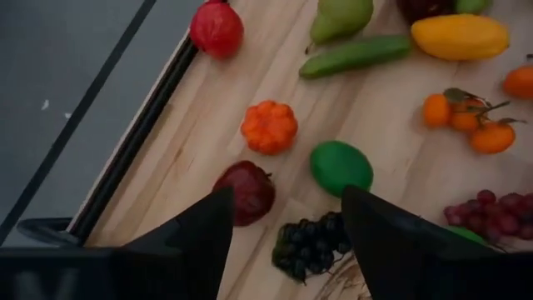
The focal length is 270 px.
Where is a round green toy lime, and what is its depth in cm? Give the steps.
Position in the image: (341, 167)
Edge pixels: (312, 174), (367, 160)
Size in the image = sqrt((367 - 312)**2 + (174 - 160)**2) = 57 px
Real size ~ 7.0 cm
Depth = focal length * real size / size in the image = 270 * 7.0 / 57 = 33.2 cm
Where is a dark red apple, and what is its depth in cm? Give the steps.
Position in the image: (243, 176)
Edge pixels: (231, 166), (262, 216)
Size in the image = sqrt((262 - 231)**2 + (216 - 166)**2) = 59 px
Real size ~ 7.5 cm
Depth = focal length * real size / size in the image = 270 * 7.5 / 59 = 34.3 cm
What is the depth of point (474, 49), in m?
0.35
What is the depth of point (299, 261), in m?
0.33
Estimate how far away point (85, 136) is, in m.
1.52
